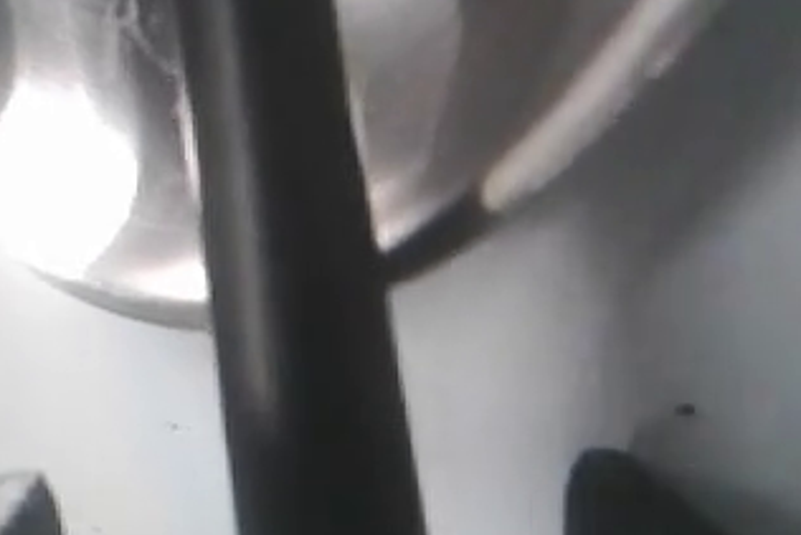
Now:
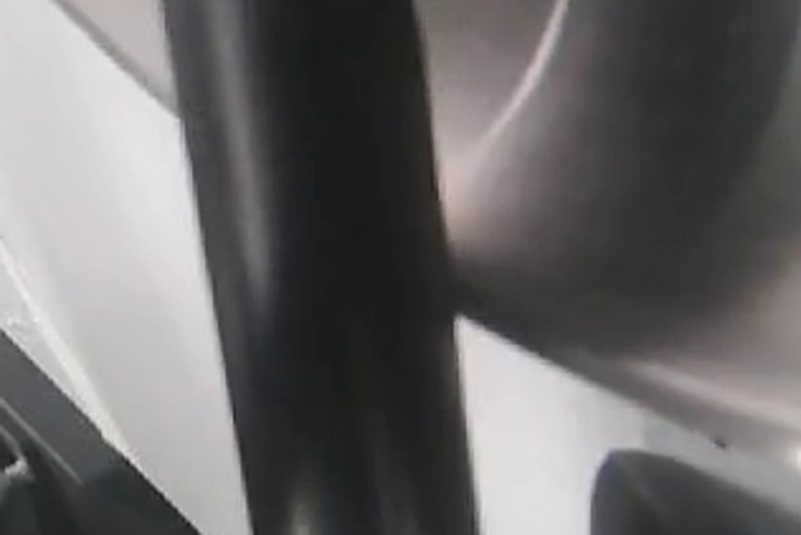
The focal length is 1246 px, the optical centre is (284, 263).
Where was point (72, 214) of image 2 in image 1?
out of view
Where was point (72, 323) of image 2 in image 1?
out of view
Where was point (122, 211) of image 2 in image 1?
out of view
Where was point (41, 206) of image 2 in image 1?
out of view
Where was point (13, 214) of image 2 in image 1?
out of view
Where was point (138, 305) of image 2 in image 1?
out of view
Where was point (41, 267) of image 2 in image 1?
out of view
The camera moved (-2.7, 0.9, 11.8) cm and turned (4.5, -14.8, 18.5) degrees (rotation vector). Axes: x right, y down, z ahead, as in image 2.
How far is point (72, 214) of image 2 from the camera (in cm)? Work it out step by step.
In image 1: out of view, so can't triangulate
Depth by eye ~ 26.2 cm
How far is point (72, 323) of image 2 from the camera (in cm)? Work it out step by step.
In image 1: out of view, so can't triangulate
Depth by eye ~ 30.8 cm
